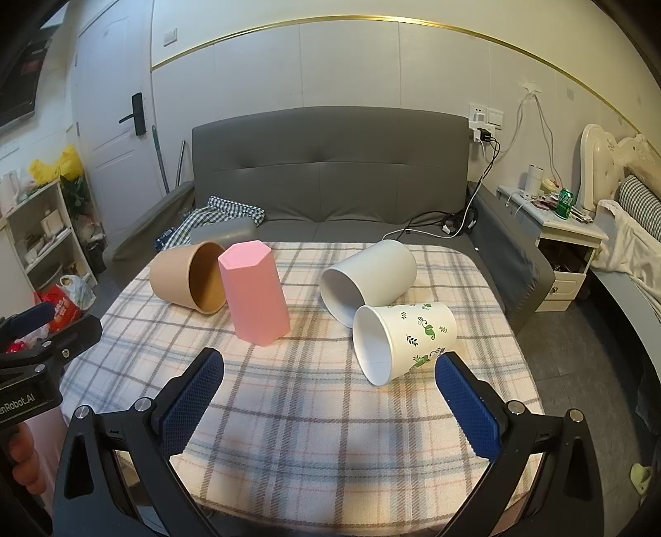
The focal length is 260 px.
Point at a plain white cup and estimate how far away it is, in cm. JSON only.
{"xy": [375, 276], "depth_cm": 25.1}
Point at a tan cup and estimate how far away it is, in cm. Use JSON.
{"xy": [184, 274], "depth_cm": 24.9}
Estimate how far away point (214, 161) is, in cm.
92.6
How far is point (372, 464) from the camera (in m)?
0.157
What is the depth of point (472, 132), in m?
0.770
